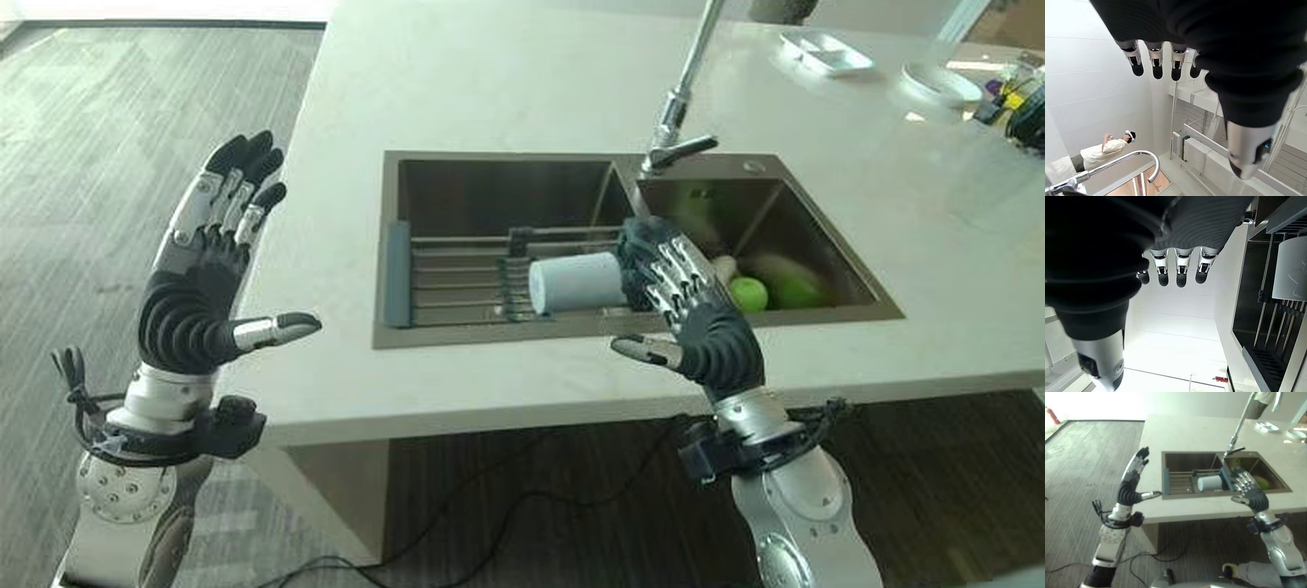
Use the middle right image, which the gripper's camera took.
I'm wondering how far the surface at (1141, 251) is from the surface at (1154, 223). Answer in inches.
0.6 in
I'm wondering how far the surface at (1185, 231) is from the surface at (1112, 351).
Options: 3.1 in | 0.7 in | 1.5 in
3.1 in
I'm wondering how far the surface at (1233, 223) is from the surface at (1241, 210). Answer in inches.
0.3 in
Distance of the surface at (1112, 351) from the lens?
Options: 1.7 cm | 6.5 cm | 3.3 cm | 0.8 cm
6.5 cm
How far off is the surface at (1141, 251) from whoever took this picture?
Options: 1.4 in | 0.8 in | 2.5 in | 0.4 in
2.5 in
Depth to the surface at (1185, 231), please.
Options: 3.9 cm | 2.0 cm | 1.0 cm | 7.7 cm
7.7 cm
